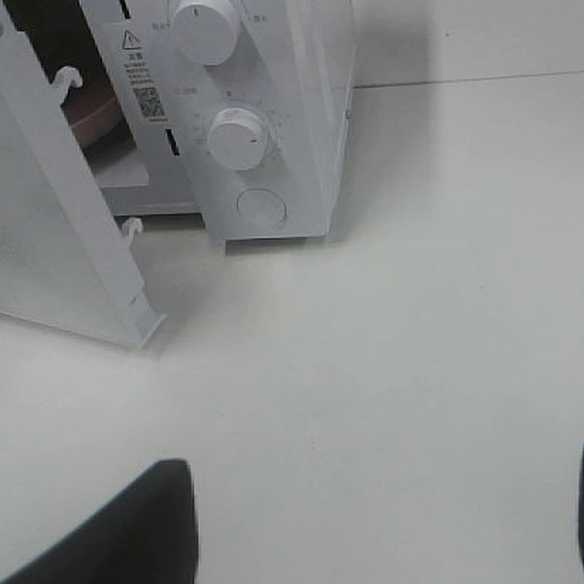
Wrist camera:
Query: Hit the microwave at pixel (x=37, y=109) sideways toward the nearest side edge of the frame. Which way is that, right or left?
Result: left
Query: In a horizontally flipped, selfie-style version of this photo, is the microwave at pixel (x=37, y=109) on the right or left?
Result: right
